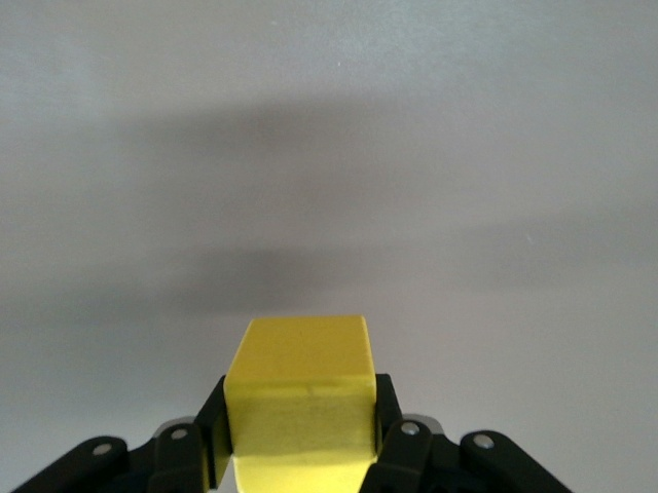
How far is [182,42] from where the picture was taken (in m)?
0.240

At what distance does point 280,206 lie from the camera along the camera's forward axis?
278mm

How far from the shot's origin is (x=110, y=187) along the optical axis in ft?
0.910

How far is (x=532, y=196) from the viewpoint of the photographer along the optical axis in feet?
0.878

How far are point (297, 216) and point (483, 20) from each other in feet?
0.542

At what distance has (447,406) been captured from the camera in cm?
34.1

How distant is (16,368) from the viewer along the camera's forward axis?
0.344 meters

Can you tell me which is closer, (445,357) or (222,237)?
(222,237)

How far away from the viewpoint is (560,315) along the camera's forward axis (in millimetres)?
302

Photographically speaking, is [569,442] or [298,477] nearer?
[298,477]

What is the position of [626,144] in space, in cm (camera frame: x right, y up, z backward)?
(18.9, 6.6, -25.2)

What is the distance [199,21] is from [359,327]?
205 mm

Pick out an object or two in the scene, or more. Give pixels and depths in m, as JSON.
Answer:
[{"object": "yellow block", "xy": [301, 396], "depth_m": 0.122}]

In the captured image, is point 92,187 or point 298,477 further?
point 92,187

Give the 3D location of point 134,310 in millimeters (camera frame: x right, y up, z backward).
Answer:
(-158, -50, -316)

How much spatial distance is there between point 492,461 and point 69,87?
0.303 meters

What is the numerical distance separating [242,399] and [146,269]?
21.5 centimetres

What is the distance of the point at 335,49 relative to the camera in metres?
0.238
